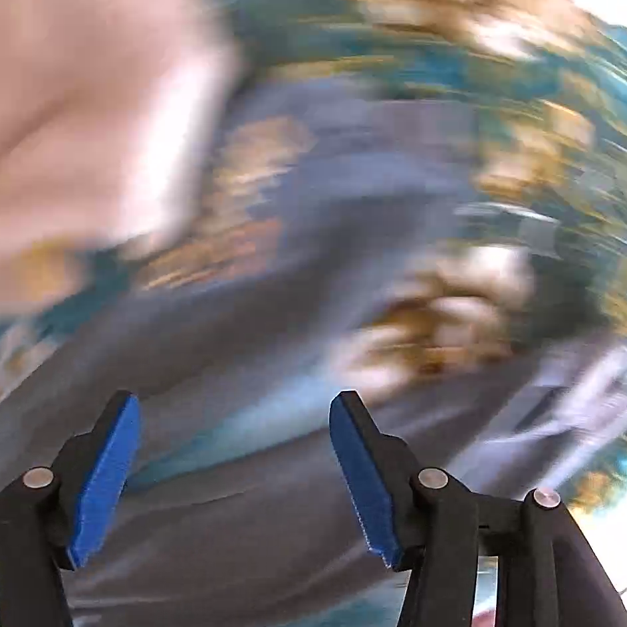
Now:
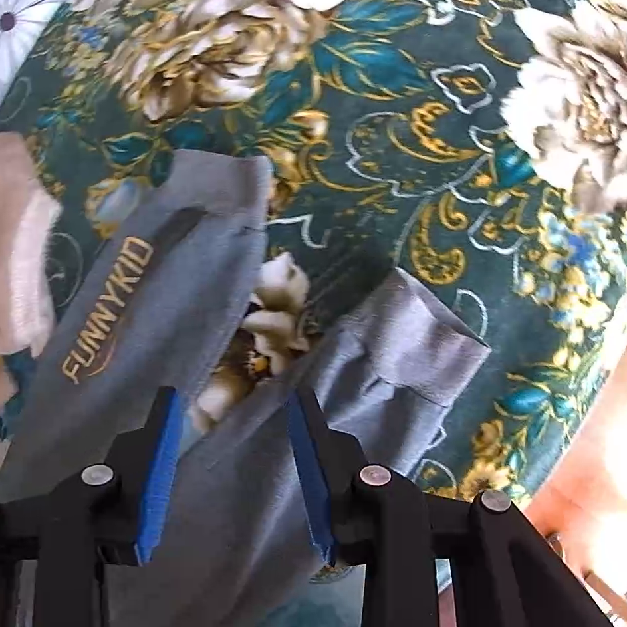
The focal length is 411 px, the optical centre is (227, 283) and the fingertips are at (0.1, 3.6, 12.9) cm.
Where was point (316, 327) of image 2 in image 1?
[523, 338]
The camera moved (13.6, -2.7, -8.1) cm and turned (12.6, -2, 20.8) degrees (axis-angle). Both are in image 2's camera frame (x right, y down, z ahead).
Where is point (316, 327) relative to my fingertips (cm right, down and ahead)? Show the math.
Same point in image 1: (523, 338)
Lens distortion: too large to triangulate
Depth by eye: about 30.2 cm
Right of the camera: about 6.7 cm
Down from the camera: about 3.3 cm
Offset = (right, down, depth) - fingertips = (6.7, 3.3, 30.2) - (0.1, 3.6, 12.9) = (6.6, -0.3, 17.3) cm
Between the fingers? no
